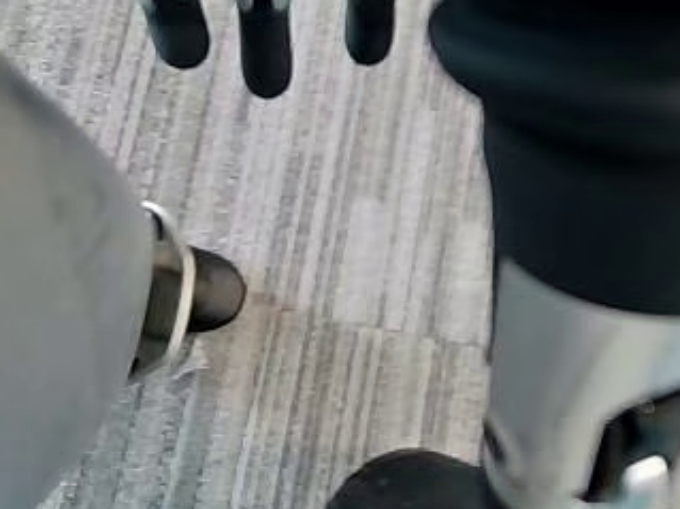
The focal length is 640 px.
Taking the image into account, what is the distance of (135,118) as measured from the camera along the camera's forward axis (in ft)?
1.603

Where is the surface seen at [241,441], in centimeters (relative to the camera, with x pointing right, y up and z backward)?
(-7.4, -14.2, -50.9)

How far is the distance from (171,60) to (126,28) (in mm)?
365

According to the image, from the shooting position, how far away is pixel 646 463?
100 mm

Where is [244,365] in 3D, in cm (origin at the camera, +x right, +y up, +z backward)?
(-7.4, -8.5, -51.0)

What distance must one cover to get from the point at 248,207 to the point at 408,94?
7.13 inches

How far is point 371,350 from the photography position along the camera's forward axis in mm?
547

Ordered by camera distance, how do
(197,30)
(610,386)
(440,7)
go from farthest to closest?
(197,30)
(610,386)
(440,7)

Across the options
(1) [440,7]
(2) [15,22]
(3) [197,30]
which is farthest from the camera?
(2) [15,22]

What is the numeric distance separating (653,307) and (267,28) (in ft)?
0.380

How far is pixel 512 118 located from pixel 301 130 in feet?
1.595

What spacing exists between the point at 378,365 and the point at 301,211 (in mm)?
143

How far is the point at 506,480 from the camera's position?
114 millimetres

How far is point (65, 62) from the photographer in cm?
47.4

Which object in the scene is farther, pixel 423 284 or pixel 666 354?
pixel 423 284

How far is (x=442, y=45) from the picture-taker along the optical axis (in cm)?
6.1

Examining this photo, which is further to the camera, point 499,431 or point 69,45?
point 69,45

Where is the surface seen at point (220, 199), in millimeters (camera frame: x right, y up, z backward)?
(-94, 45, -508)

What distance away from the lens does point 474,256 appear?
0.584 meters

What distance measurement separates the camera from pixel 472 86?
0.060m

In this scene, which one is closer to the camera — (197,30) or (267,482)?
(197,30)

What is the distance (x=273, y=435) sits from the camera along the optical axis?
1.697ft

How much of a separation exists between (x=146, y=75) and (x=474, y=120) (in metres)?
0.296
